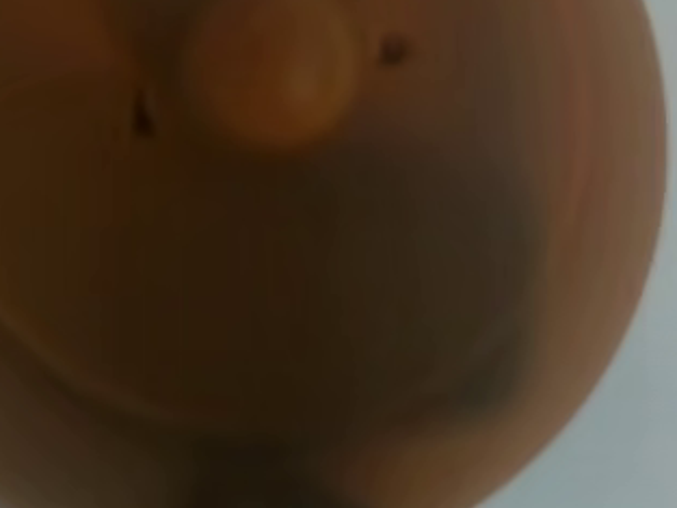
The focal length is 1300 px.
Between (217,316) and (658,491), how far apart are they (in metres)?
0.37

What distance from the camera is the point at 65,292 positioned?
119 mm

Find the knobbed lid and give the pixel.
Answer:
(271, 65)

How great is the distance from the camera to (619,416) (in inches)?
18.21

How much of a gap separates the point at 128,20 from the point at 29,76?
11 mm

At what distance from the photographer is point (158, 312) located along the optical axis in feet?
0.39

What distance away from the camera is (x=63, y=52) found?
0.395 ft

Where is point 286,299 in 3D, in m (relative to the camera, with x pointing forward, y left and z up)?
(0.121, 0.005, -0.004)

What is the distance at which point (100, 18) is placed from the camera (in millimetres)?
121

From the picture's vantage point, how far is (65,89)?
4.74 inches

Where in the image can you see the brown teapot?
[232, 132]

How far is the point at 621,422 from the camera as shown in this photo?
18.22 inches

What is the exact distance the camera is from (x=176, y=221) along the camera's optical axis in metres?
0.12

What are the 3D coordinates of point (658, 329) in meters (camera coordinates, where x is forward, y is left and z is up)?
(0.457, -0.108, -0.026)
